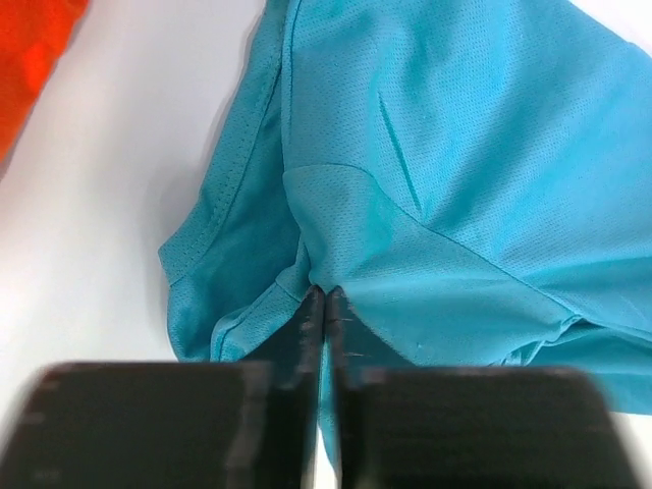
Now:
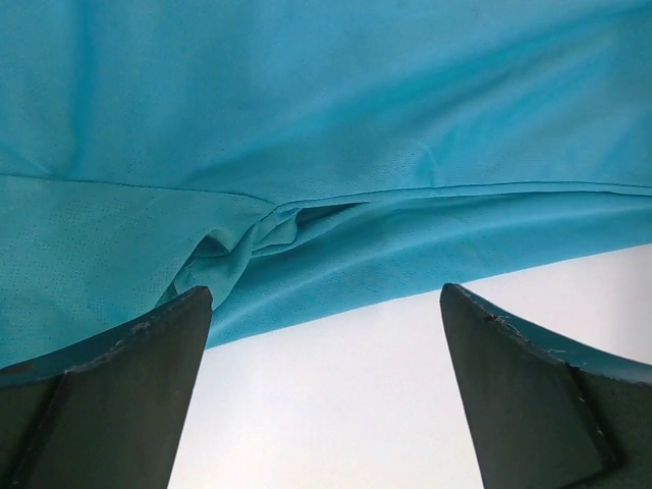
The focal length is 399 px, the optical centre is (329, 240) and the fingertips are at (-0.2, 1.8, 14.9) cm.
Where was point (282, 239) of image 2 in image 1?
[554, 338]
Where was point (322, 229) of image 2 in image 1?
[572, 337]
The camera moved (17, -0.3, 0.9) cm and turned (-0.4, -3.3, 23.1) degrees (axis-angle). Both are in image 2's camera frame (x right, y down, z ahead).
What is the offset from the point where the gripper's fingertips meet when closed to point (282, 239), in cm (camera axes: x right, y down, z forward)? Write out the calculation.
Match in image 1: (554, 338)
Lens distortion: small
With the camera's turn undone = (554, 338) rotated by (0.4, 3.3, -23.1) degrees = (606, 234)
Disparity in x = 606 - 282 = 324 px
Pixels from centre = 606 - 329 = 277 px
Depth = (focal length · move right - pixels from centre · move ahead) / disparity = (399 · 17 - 277 · 0.9) / 324 = (6783 - 249.3) / 324 = 6533.7 / 324 = 20.2 cm
Right of the camera = (x - centre x) · depth / focal length = (282 - 329) · 20.2 / 399 = -2.4 cm
Down from the camera = (y - centre y) · depth / focal length = (239 - 240) · 20.2 / 399 = -0.1 cm
Offset = (right, down, depth) - fingertips = (-2.4, -0.1, 20.2) - (-0.2, 1.8, 14.9) = (-2.2, -1.9, 5.3) cm
Between the fingers? no
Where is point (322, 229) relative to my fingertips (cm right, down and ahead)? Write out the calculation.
Match in image 1: (572, 337)
Lens distortion: small
With the camera's turn undone = (572, 337) rotated by (0.4, 3.3, -23.1) degrees = (623, 226)
Disparity in x = 623 - 322 = 301 px
Pixels from centre = 623 - 329 = 294 px
Depth = (focal length · move right - pixels from centre · move ahead) / disparity = (399 · 17 - 294 · 0.9) / 301 = (6783 - 264.6) / 301 = 6518.4 / 301 = 21.7 cm
Right of the camera = (x - centre x) · depth / focal length = (322 - 329) · 21.7 / 399 = -0.4 cm
Down from the camera = (y - centre y) · depth / focal length = (229 - 240) · 21.7 / 399 = -0.6 cm
Offset = (right, down, depth) - fingertips = (-0.4, -0.6, 21.7) - (-0.2, 1.8, 14.9) = (-0.2, -2.4, 6.8) cm
Between the fingers? no
